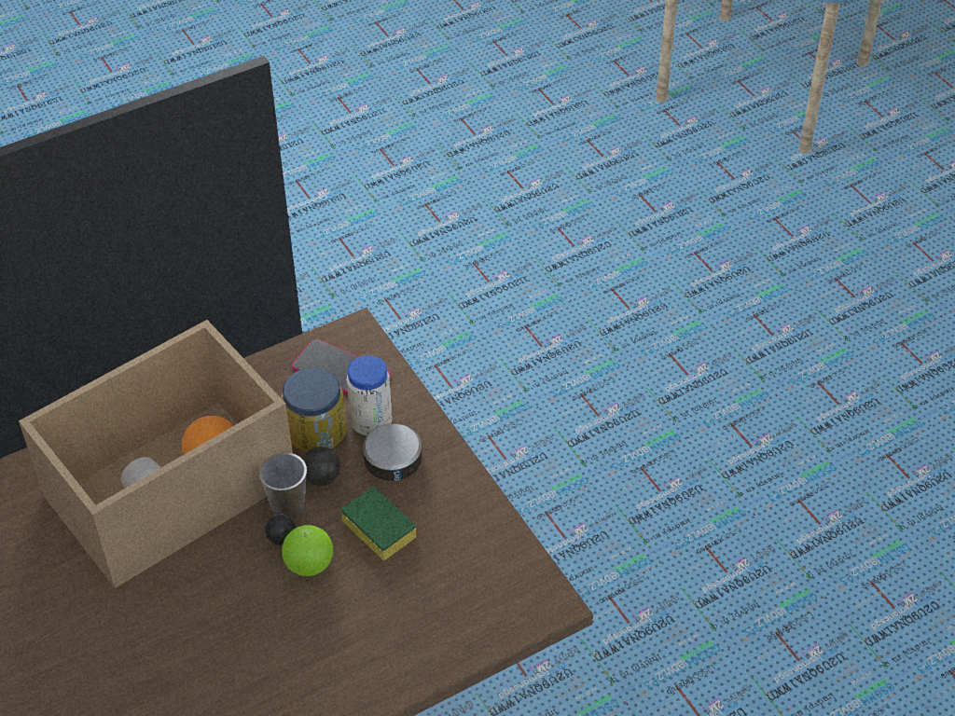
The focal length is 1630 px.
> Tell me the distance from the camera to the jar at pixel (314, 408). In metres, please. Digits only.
2.31
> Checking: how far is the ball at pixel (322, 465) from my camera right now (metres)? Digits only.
2.31
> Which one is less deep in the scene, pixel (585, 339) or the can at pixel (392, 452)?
can at pixel (392, 452)
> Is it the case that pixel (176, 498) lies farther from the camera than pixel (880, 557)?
no
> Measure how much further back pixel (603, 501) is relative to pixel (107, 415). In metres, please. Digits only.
0.91
